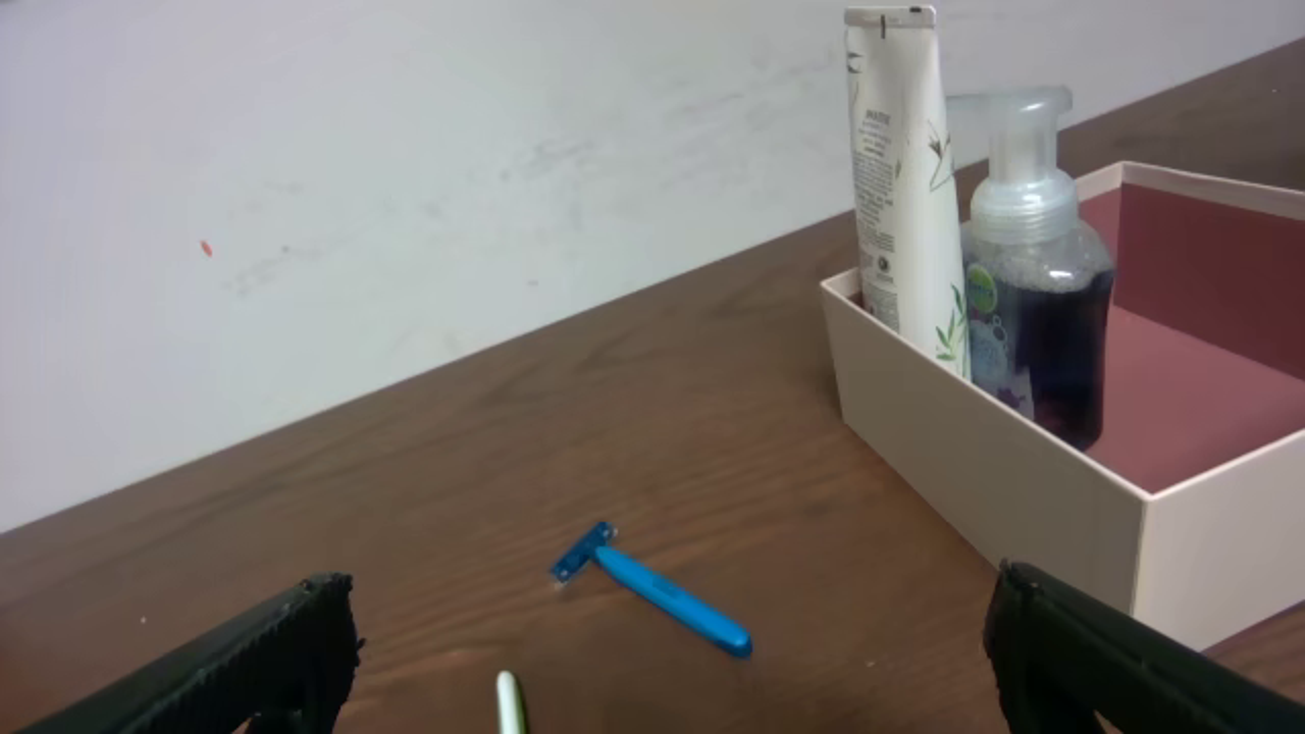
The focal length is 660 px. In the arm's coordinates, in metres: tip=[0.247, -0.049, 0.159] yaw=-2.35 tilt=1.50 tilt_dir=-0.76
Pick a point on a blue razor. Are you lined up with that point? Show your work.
Blue razor: at (704, 620)
Where the gripper would land if lowered vertically: below the picture
Gap right in the picture ≈ -0.019 m
Gap up in the picture ≈ 0.126 m
Picture right, in the arm's axes = (cos(yaw), sin(yaw)) = (cos(-2.35), sin(-2.35)) = (-0.703, -0.711)
Picture up, in the arm's axes = (-sin(yaw), cos(yaw)) = (0.711, -0.703)
Move = gap right × picture right + gap up × picture up = -0.019 × (-0.703, -0.711) + 0.126 × (0.711, -0.703) = (0.103, -0.075) m
New position = tip + move = (0.247, -0.049) + (0.103, -0.075) = (0.350, -0.124) m
Distance to move = √(0.103² + (-0.075)²) = 0.127 m
Lined up (within 0.02 m)? 0.127 ≥ 0.02, so no
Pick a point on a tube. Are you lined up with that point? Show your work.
Tube: at (908, 217)
Where the gripper would land if lowered vertically: below the picture
Gap right in the picture ≈ 0.105 m
Gap up in the picture ≈ 0.218 m
Picture right, in the arm's axes = (cos(yaw), sin(yaw)) = (cos(-2.35), sin(-2.35)) = (-0.703, -0.711)
Picture up, in the arm's axes = (-sin(yaw), cos(yaw)) = (0.711, -0.703)
Move = gap right × picture right + gap up × picture up = 0.105 × (-0.703, -0.711) + 0.218 × (0.711, -0.703) = (0.081, -0.228) m
New position = tip + move = (0.247, -0.049) + (0.081, -0.228) = (0.328, -0.277) m
Distance to move = √(0.081² + (-0.228)²) = 0.242 m
Lined up (within 0.02 m)? 0.242 ≥ 0.02, so no
